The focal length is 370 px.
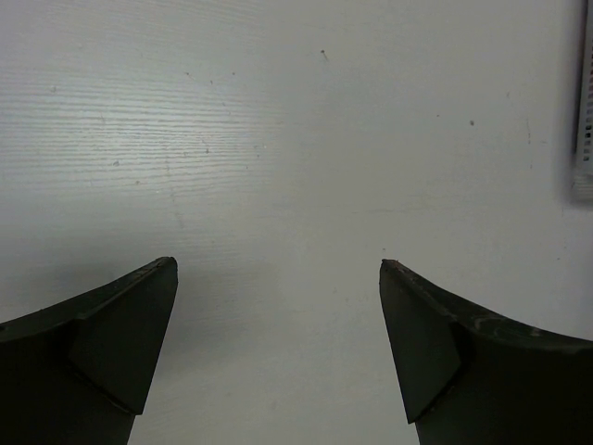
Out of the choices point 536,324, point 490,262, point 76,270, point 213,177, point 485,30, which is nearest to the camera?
point 76,270

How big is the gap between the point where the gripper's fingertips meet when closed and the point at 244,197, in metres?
0.166

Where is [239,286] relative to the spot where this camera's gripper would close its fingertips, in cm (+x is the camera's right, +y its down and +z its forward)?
(-3.8, 3.5, 16.4)

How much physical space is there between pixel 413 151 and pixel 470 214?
4.57 inches

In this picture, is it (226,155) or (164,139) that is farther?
(226,155)

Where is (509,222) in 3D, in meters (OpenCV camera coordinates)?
(0.283, -0.005, 0.464)

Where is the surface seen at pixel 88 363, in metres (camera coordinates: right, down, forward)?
(-0.048, 0.033, 0.087)

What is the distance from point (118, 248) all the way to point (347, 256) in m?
0.206

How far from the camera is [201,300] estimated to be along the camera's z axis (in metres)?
0.300

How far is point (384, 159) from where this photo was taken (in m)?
0.368

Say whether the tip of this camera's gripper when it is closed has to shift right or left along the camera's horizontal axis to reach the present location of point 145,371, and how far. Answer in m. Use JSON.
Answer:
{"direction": "left", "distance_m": 0.043}

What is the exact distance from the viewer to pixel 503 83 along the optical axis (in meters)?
0.435

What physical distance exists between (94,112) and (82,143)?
0.023 m

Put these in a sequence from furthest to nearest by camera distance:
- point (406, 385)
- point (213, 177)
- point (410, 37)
point (410, 37)
point (213, 177)
point (406, 385)

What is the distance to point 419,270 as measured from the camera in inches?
15.86

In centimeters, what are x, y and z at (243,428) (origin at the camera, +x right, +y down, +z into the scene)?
(-4.2, 18.4, 32.8)

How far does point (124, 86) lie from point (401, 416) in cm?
43.2

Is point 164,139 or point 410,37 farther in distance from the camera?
point 410,37

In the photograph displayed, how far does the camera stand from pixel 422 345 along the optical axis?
0.101 m

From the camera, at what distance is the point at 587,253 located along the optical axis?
0.555 meters

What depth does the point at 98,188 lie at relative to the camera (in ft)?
0.852

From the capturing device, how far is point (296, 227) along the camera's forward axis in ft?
1.086

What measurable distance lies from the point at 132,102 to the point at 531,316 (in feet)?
1.835

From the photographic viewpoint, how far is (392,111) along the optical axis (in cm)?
36.6

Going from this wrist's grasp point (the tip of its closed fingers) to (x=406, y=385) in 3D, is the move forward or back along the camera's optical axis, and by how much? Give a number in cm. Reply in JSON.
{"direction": "back", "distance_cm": 3.3}

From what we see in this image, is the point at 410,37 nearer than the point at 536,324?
Yes

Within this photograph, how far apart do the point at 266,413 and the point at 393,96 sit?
33.0 cm
